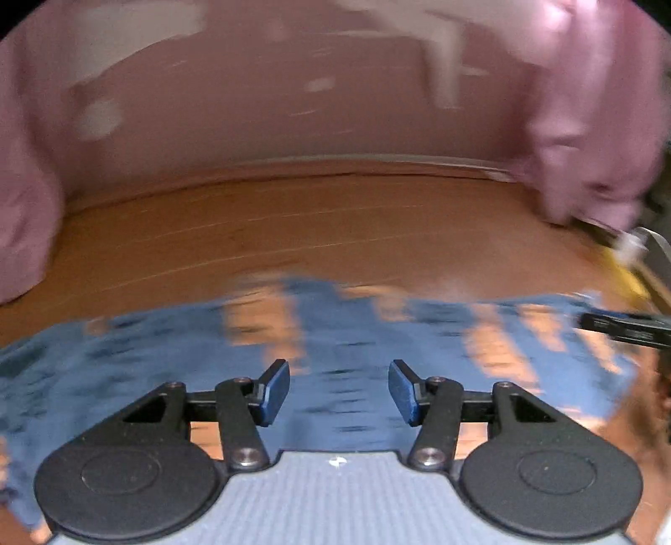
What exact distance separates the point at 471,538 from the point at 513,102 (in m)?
0.883

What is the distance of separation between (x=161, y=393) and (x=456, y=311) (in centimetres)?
24.9

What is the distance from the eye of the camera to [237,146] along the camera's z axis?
443 mm

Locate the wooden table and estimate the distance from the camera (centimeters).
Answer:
(294, 227), 32.5 centimeters

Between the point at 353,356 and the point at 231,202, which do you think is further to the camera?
the point at 231,202

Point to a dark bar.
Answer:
(625, 327)

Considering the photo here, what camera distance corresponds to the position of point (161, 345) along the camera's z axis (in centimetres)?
19.2

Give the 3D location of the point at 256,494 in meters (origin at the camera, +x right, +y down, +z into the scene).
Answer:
(-0.015, 0.037, 0.045)

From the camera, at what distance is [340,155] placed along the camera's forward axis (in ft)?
1.680

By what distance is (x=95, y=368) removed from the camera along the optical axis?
0.161 meters

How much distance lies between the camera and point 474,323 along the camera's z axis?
264mm

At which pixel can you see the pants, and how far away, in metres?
(348, 336), 0.237 metres

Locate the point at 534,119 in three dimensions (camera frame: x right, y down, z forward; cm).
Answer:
(43.0, -37.5, 51.4)

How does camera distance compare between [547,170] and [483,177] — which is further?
[483,177]

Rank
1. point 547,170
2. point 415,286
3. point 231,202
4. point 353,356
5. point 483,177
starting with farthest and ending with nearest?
point 483,177
point 547,170
point 231,202
point 415,286
point 353,356

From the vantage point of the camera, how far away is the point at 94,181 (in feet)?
1.111

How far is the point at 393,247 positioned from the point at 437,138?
1.396 feet

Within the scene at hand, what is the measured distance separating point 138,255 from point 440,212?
1.258ft

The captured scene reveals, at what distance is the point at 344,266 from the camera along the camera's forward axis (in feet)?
0.951

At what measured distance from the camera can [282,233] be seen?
1.025 ft
